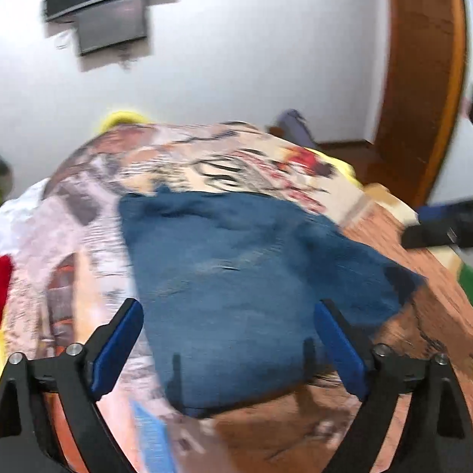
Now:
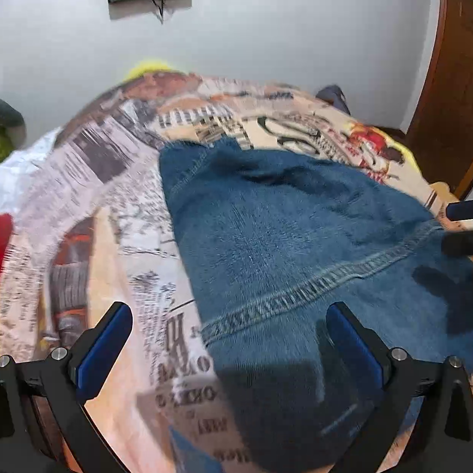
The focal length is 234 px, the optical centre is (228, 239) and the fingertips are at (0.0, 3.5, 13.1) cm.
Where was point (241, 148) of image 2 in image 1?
[172, 192]
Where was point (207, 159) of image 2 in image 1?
[143, 206]
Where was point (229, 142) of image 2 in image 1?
[165, 188]
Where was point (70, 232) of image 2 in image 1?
[59, 265]
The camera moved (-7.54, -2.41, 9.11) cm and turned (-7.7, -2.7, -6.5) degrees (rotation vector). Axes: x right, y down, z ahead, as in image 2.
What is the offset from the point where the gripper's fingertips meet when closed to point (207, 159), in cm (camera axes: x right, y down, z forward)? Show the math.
In image 1: (143, 206)
Lens distortion: too large to triangulate
Depth ~ 20.9 cm
Right of the camera ~ -2.0 cm
Down from the camera ~ -7.4 cm
From the fingertips = (right, down, depth) - fingertips = (-2.0, -7.4, 20.9) - (0.0, 3.5, 13.1) = (-2.0, -10.9, 7.8) cm
Between the fingers? no
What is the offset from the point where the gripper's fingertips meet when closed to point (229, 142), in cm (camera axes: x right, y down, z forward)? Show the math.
In image 1: (165, 188)
Lens distortion: too large to triangulate
Depth ~ 21.6 cm
Right of the camera ~ 0.1 cm
Down from the camera ~ -9.5 cm
From the fingertips = (right, down, depth) - fingertips = (0.1, -9.5, 21.6) - (0.0, 3.5, 13.1) = (0.1, -13.0, 8.5) cm
Between the fingers? no
